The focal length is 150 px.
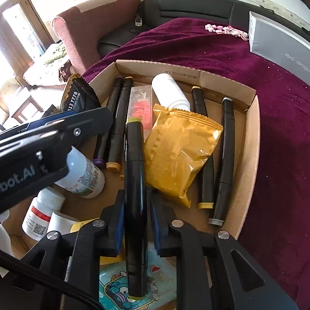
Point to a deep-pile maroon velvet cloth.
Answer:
(292, 148)

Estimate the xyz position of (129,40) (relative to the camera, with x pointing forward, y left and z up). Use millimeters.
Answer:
(893, 160, 867)

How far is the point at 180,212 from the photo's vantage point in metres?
0.124

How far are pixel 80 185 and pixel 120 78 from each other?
0.547ft

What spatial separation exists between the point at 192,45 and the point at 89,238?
0.342 m

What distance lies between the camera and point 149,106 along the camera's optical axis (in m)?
0.164

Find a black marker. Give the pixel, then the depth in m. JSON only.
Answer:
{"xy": [135, 187], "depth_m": 0.103}

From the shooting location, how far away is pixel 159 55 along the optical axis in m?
0.239

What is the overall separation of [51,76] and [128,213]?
5.696 ft

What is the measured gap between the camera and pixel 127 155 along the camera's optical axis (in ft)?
0.374

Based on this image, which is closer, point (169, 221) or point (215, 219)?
point (169, 221)

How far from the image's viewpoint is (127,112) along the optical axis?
0.166 m

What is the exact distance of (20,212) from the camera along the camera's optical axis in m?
0.118

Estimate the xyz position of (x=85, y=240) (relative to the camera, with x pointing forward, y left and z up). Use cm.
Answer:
(5.7, 3.1, -4.0)

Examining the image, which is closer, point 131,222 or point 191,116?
point 131,222

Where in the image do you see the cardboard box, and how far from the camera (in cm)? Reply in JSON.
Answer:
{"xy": [249, 133], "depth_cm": 13.4}

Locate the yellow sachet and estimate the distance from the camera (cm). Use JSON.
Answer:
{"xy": [179, 153], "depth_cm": 11.3}

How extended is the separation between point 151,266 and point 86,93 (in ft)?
0.552

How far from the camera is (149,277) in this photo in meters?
0.086

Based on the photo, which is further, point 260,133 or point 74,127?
point 260,133

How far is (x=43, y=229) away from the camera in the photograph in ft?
0.330
